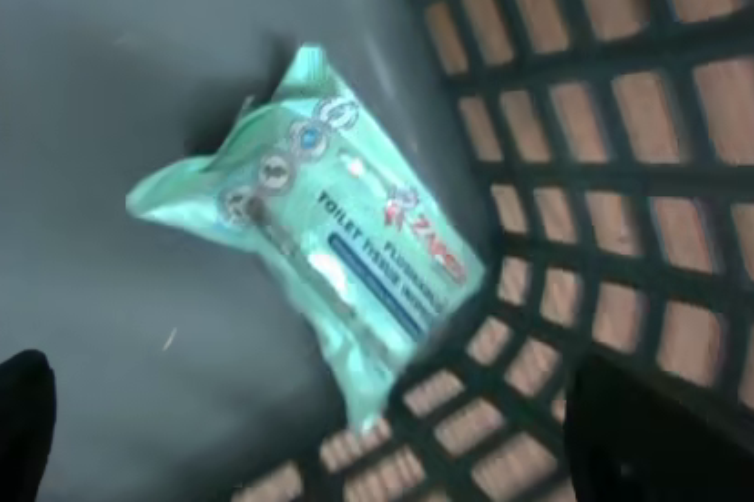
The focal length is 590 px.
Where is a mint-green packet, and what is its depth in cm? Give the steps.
Position in the image: (310, 219)
Edges: (228, 133), (436, 336)
Size in pixels = sqrt((436 - 228)^2 + (336 - 133)^2) = 291 px
Actual size ≈ 9.7 cm
Depth = focal length * actual size / size in pixels = 590 * 9.7 / 291 = 19.7 cm
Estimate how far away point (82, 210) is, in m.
0.204
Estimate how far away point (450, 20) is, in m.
0.203
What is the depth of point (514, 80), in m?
0.190
